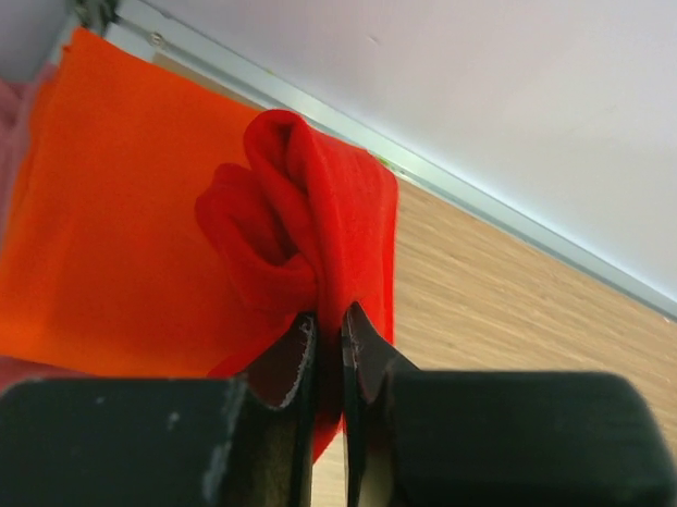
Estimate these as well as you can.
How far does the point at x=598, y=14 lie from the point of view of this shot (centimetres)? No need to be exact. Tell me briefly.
23 centimeters, roughly.

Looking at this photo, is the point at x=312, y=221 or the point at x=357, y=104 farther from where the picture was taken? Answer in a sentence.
The point at x=357, y=104, it's more distant.

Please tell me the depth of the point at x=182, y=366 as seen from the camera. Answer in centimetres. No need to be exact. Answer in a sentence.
I'd estimate 25 centimeters.

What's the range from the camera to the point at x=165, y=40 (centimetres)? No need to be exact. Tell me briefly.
Looks like 38 centimeters.

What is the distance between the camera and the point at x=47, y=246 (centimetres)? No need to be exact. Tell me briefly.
Estimated at 23 centimeters.

